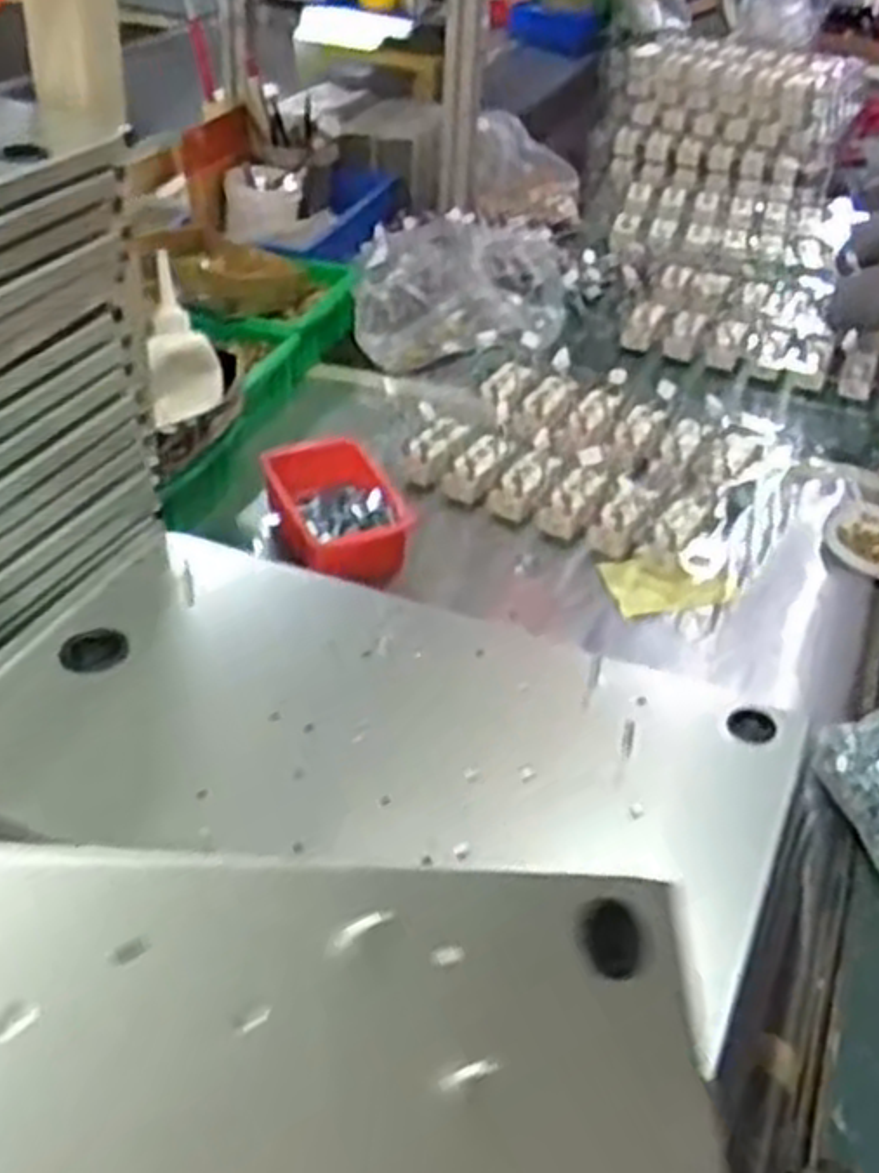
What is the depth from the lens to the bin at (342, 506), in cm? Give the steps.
Edges: (271, 510), (411, 510)
Actual span across the view: about 12.8 cm
Span in the image = 411 - 271 = 140 px
Focal length: about 1210 px
Depth = focal length * actual span / span in the image = 1210 * 12.8 / 140 = 110.6 cm
